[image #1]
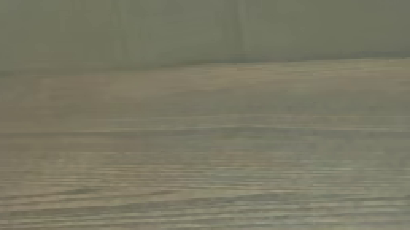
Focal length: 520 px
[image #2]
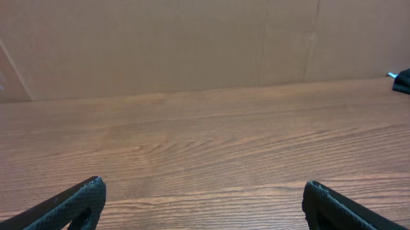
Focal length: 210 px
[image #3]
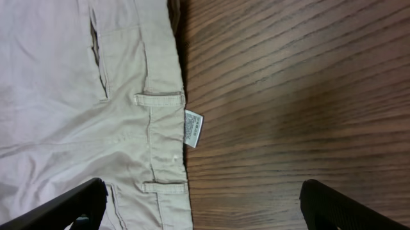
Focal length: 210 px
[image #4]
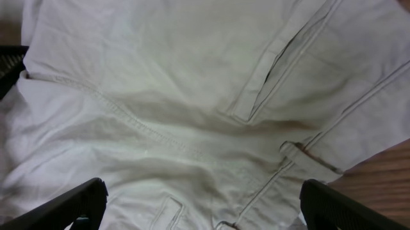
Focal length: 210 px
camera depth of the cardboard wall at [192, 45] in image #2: 55.9 centimeters
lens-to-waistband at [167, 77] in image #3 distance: 21.3 centimeters
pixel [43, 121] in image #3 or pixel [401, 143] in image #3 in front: pixel [401, 143] in image #3
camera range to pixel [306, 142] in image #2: 38.9 centimeters
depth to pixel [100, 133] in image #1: 53.2 centimeters
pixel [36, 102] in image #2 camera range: 58.5 centimeters
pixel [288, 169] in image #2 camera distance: 33.0 centimeters
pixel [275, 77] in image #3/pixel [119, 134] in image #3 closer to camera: pixel [275, 77] in image #3
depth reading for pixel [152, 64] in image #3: 21.3 centimeters
